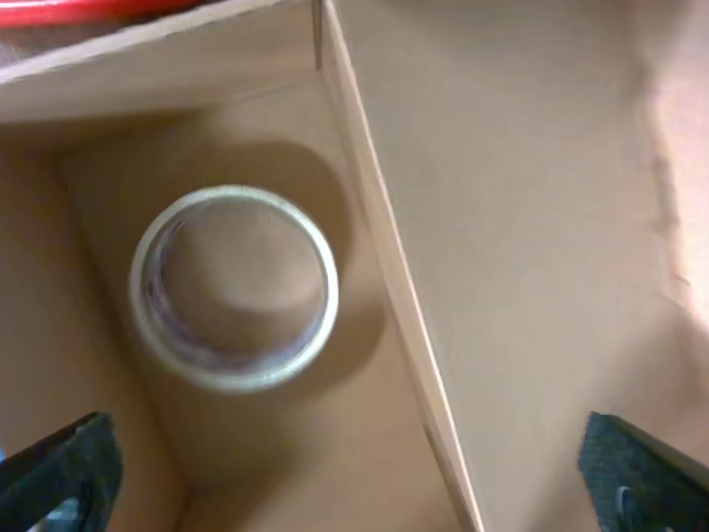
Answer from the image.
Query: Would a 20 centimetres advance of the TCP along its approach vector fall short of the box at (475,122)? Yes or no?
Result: no
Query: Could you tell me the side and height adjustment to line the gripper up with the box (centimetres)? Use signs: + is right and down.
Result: [+3.8, -4.5]
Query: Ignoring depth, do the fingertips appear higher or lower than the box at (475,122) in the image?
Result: lower
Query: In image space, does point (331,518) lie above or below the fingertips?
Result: below
